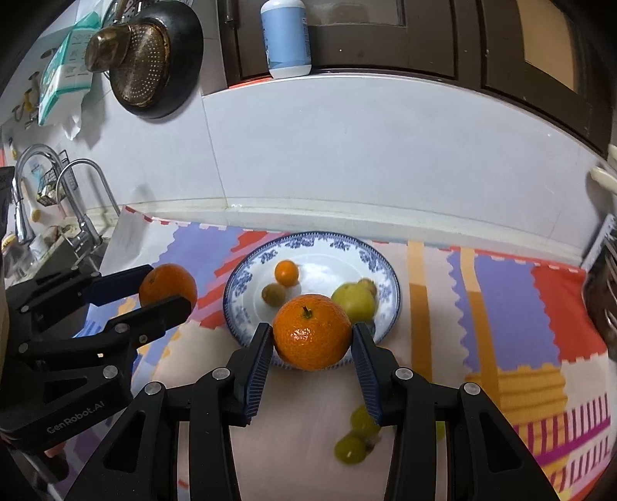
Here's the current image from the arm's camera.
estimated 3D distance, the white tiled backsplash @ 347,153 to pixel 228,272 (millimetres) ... 238
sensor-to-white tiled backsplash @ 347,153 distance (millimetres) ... 292
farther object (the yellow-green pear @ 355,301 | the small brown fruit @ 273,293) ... small brown fruit
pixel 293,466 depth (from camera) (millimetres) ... 152
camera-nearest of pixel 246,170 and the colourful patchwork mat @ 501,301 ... colourful patchwork mat @ 501,301
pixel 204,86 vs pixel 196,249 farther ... pixel 196,249
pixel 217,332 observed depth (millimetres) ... 264
